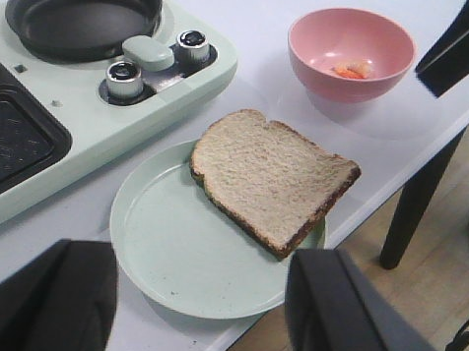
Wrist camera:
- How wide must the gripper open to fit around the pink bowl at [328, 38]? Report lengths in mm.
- 128mm.
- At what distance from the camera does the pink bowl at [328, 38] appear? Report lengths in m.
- 0.58m.
